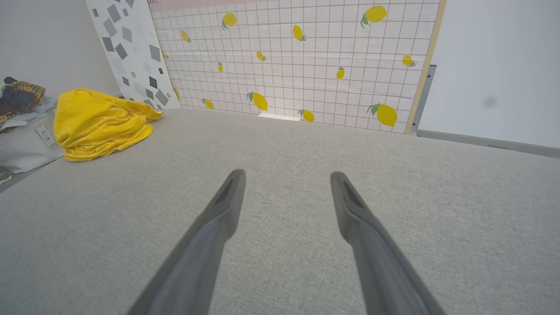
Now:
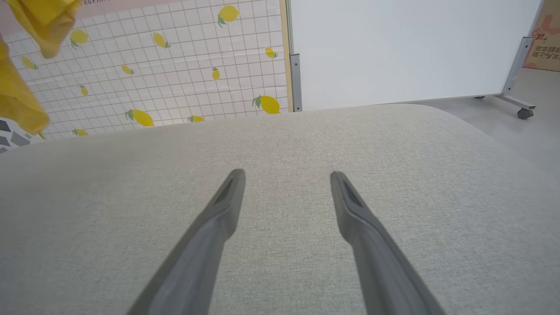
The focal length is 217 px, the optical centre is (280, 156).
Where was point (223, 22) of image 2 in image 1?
[366, 22]
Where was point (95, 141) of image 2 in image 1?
[241, 122]
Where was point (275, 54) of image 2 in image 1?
[413, 63]
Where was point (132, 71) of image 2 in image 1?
[264, 58]
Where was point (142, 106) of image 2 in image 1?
[262, 91]
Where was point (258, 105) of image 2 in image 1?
[373, 112]
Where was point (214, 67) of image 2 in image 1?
[341, 67]
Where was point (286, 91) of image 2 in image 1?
[411, 105]
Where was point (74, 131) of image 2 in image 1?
[203, 100]
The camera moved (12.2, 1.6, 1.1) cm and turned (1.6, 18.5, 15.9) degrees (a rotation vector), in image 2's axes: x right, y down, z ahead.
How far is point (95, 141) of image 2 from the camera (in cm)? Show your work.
In image 1: (241, 122)
Lens distortion: too large to triangulate
Depth ≈ 42.8 cm
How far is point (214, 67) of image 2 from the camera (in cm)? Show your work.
In image 1: (341, 67)
Lens distortion: small
With the camera's turn undone = (341, 67) rotated by (-1.6, -18.5, -15.9) degrees = (245, 72)
Disparity in x = 245 − 214 = 31 px
Pixels from centre = 245 − 280 = -35 px
Depth = (focal length × move right − pixels from centre × move ahead) / disparity = (217 × 12.2 − (-35) × 1.1) / 31 = (2647.4 − (-38.5)) / 31 = 2685.9 / 31 = 86.6 cm
